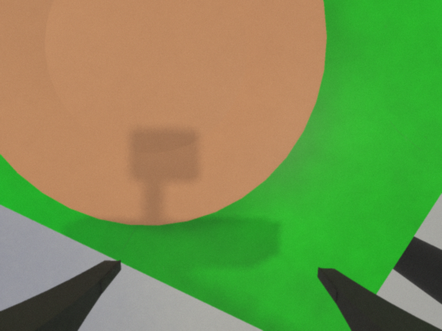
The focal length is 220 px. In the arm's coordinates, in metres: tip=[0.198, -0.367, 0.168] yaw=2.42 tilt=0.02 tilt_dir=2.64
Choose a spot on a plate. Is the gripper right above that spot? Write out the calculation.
Plate: at (155, 99)
Going straight down, the gripper lands at: (218, 220)
Offset right in the image ≈ -0.051 m
Offset up in the image ≈ 0.098 m
Image right, in the arm's axes = (cos(yaw), sin(yaw)) = (cos(2.42), sin(2.42)) = (-0.751, 0.661)
Image up, in the arm's axes = (-sin(yaw), cos(yaw)) = (-0.661, -0.751)
Move = offset right · image right + offset up · image up = -0.051 · (-0.751, 0.661) + 0.098 · (-0.661, -0.751) = (-0.026, -0.107) m
New position = tip + move = (0.198, -0.367) + (-0.026, -0.107) = (0.172, -0.474) m
Length of the move = √((-0.026)² + (-0.107)²) = 0.110 m
Lined up (within 0.02 m)? 0.110 ≥ 0.02, so no
